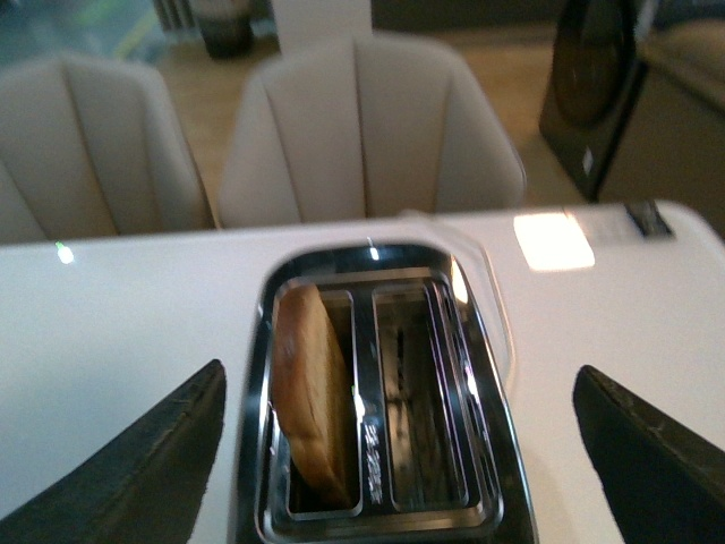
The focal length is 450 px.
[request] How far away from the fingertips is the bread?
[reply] 14.2 centimetres
